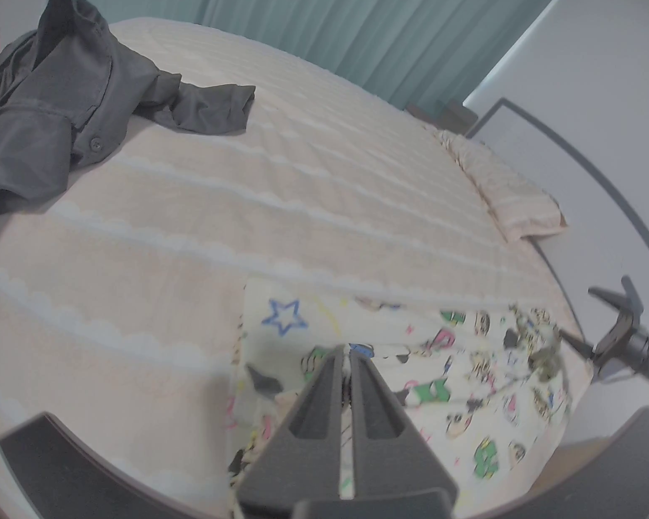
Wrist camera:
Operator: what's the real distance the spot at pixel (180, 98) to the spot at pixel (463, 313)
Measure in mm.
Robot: 461 mm
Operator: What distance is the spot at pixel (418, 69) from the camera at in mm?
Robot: 1014 mm
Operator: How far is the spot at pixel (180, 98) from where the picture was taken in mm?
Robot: 213 mm
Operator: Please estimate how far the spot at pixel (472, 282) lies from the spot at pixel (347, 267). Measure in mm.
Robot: 231 mm
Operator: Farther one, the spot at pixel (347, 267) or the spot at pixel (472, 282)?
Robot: the spot at pixel (472, 282)
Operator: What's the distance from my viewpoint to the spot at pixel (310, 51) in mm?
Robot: 920 mm
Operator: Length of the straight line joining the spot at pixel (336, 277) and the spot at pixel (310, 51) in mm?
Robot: 1407 mm
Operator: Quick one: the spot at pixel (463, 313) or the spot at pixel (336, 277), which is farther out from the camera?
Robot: the spot at pixel (463, 313)
